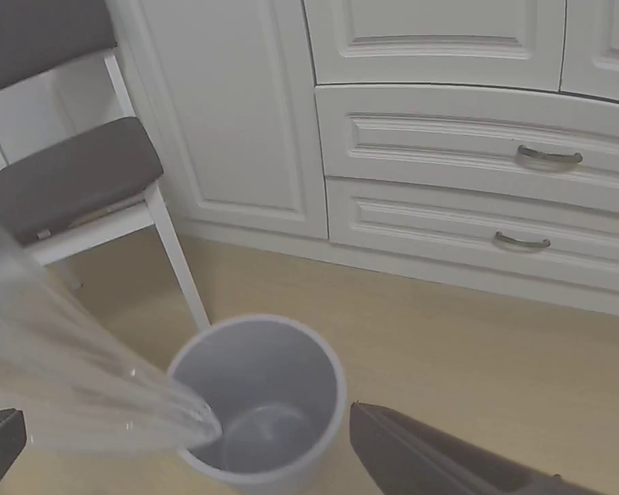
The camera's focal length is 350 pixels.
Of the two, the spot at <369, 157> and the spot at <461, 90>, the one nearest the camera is the spot at <461, 90>.
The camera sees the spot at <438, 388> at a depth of 652 millimeters.
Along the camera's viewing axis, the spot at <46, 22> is 495 millimeters out.
